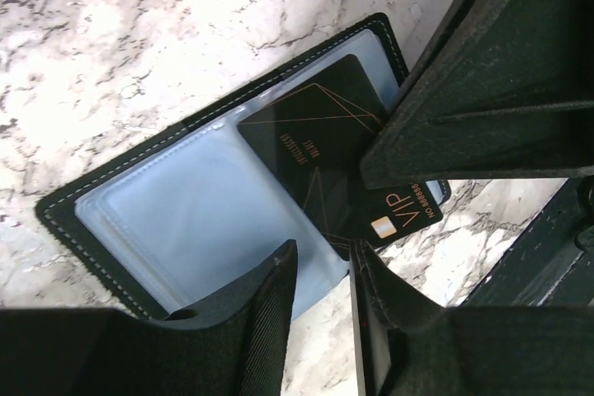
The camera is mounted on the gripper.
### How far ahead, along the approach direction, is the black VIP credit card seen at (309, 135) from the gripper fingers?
~30 mm

